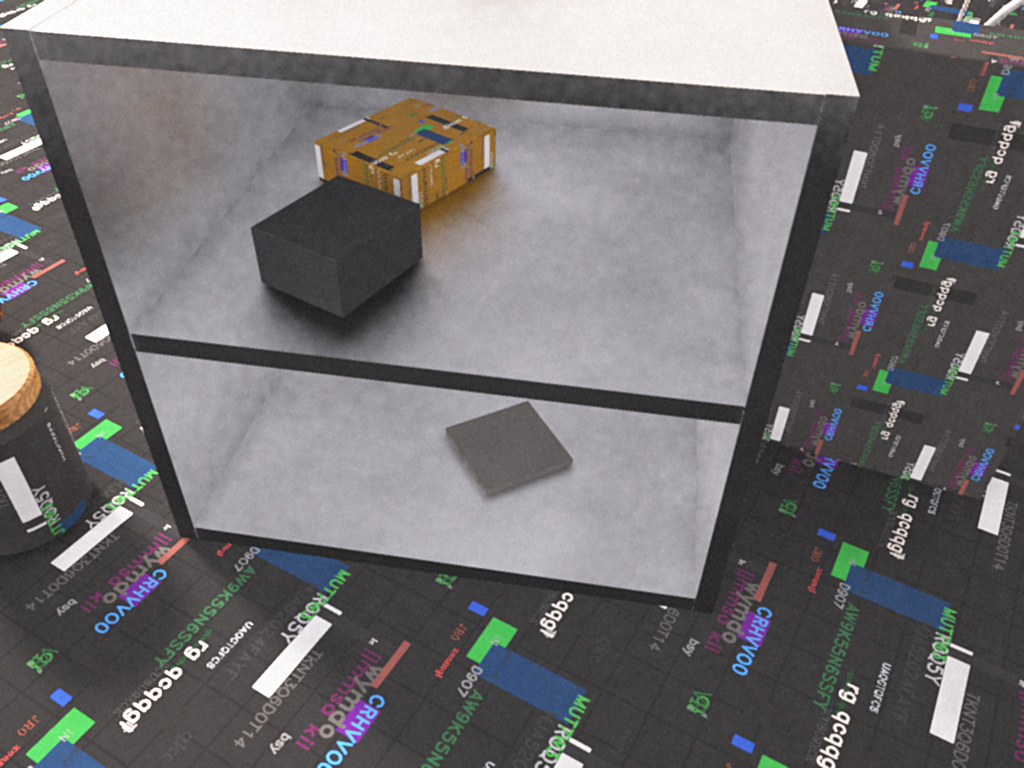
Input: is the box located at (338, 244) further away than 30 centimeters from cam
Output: Yep.
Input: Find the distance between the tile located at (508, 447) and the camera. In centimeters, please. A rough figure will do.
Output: Roughly 58 centimeters.
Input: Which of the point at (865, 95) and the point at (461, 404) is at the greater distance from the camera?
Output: The point at (461, 404).
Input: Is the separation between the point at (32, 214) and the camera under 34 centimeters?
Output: Nope.
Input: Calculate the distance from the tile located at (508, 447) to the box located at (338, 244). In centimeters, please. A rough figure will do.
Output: Roughly 20 centimeters.
